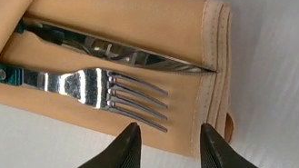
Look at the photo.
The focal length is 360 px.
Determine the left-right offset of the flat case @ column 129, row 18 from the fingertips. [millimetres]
20 millimetres to the left

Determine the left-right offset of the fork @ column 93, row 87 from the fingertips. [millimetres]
42 millimetres to the left

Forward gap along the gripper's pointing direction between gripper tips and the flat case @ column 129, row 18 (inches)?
2.3 inches

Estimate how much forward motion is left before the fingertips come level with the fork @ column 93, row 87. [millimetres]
44 millimetres

